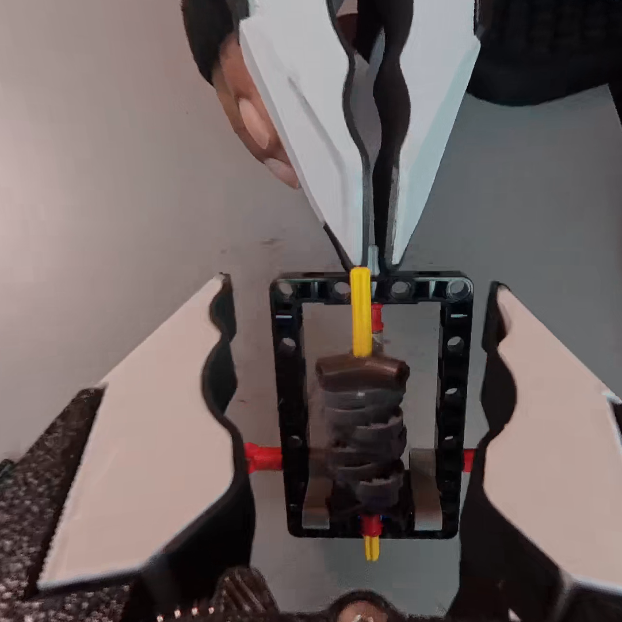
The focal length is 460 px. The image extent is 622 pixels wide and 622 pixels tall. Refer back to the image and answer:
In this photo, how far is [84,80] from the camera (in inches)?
9.25

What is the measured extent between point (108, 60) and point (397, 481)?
23.8 centimetres

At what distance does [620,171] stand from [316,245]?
18.3 cm

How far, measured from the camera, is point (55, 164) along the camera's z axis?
0.22m

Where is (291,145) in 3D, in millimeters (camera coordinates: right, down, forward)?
(-4, -41, 119)

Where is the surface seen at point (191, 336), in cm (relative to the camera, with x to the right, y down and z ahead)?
(-2.6, 0.6, 10.9)

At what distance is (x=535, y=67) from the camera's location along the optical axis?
9.68 inches

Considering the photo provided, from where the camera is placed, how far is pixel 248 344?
19.1 cm

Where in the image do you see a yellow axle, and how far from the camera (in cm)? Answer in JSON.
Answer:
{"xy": [360, 310], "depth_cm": 11.5}

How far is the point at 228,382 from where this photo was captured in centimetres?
11.1

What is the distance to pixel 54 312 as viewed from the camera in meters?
0.19

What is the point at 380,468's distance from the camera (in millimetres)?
117

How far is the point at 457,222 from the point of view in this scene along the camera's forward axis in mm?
225
